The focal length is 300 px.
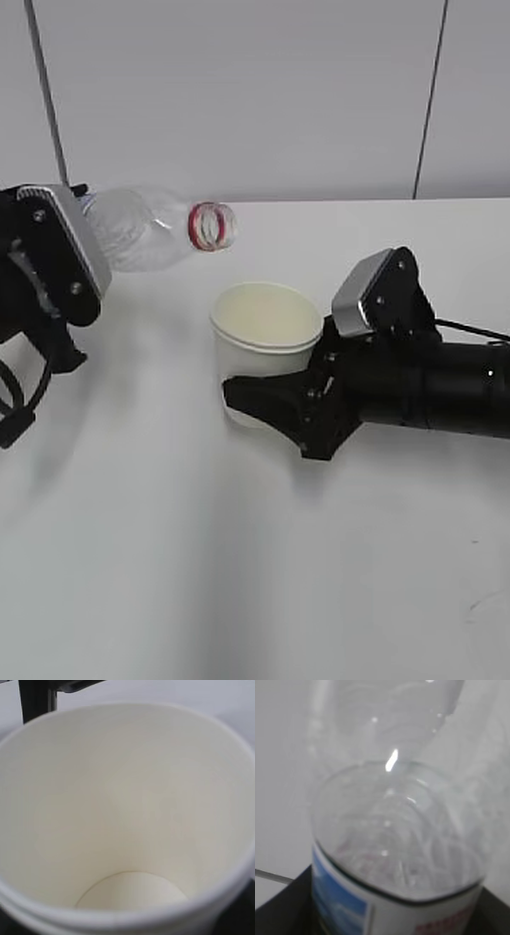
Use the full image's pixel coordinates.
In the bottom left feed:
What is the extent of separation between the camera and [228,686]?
1.448 feet

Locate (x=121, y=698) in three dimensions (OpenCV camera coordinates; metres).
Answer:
(-0.009, -0.163, 0.456)

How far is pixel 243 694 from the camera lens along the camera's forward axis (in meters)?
0.413

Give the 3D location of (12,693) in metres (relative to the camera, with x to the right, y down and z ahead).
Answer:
(-0.196, -0.194, 0.523)

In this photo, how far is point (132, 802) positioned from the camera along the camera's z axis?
131mm

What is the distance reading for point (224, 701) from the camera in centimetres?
40.5

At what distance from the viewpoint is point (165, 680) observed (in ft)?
1.603

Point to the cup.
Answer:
[117,821]

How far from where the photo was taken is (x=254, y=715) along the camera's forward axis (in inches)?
14.32

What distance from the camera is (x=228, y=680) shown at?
0.455 m

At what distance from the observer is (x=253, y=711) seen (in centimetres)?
37.1
